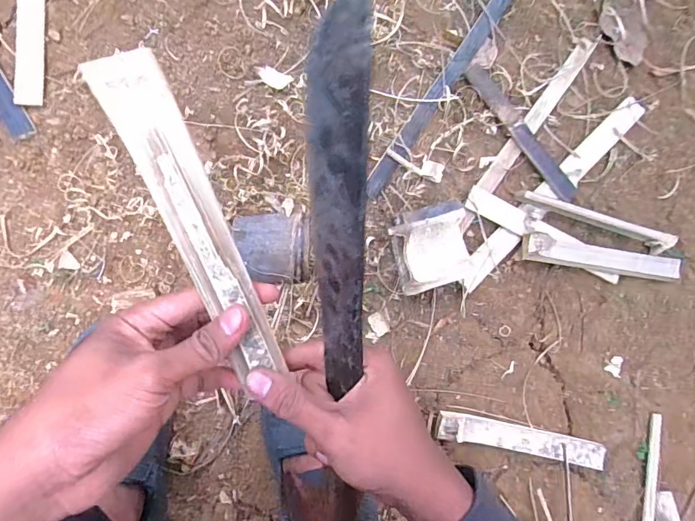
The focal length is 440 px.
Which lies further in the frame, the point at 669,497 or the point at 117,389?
the point at 669,497

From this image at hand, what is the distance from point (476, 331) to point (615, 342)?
179mm

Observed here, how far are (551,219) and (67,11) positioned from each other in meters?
0.645

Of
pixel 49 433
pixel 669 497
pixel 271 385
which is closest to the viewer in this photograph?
pixel 49 433

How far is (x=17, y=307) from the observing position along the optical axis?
491mm

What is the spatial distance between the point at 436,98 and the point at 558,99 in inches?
6.75

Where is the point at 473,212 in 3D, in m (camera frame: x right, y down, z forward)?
(0.156, -0.059, 0.545)

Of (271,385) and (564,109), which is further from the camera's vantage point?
(564,109)

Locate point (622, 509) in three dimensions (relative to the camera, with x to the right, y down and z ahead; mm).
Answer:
(334, 303, 534)

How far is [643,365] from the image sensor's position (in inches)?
21.88

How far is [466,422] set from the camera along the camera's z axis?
1.669 ft

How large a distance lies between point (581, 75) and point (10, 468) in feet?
2.337

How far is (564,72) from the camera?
598 millimetres

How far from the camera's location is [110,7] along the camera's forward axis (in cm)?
53.1

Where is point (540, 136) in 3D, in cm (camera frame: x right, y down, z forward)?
(25.8, -16.6, 58.9)

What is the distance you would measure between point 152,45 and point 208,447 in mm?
480

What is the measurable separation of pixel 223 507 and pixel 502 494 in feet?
1.065

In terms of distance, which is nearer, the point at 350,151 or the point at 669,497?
the point at 350,151

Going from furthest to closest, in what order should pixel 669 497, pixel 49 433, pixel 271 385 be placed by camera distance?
1. pixel 669 497
2. pixel 271 385
3. pixel 49 433

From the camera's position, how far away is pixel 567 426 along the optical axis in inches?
21.42

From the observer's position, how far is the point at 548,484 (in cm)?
53.3

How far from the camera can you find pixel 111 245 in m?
0.507

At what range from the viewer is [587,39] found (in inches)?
23.77
